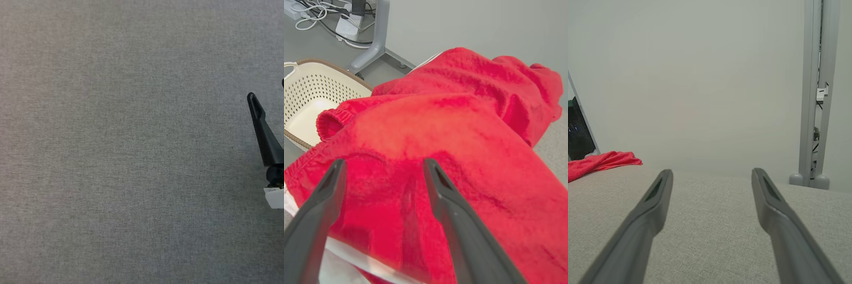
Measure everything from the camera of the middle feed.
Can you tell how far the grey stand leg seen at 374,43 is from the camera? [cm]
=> 63cm
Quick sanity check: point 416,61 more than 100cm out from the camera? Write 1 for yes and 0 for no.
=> 0
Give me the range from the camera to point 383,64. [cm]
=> 69cm
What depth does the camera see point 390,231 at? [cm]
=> 12cm
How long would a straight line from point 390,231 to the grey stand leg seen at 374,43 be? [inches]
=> 26in
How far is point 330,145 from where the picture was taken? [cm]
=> 13cm
